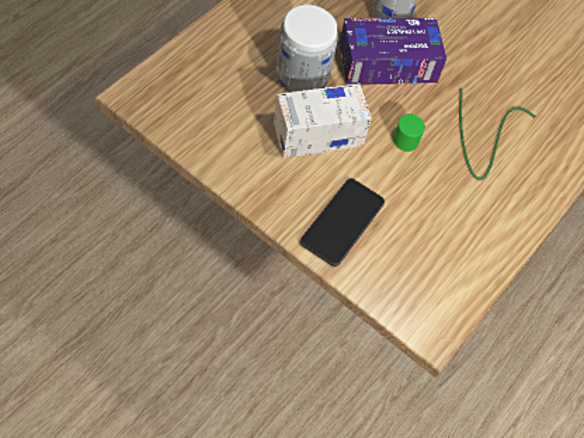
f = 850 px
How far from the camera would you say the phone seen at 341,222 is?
1.29 m
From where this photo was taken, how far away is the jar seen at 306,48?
1.30 m
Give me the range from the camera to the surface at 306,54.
1.31 m
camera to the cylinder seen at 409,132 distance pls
1.33 m
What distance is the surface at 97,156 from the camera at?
2.08 m
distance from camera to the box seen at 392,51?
1.38 m
